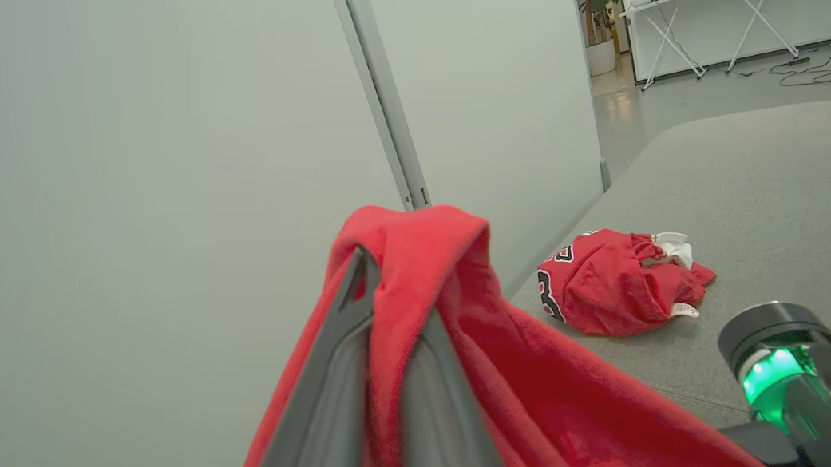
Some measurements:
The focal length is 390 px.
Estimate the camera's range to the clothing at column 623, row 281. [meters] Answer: 0.430m.
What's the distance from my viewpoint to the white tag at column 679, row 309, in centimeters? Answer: 41.8cm.
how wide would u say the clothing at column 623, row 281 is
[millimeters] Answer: 118mm.
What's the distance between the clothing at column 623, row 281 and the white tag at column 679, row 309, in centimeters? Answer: 6.6cm.
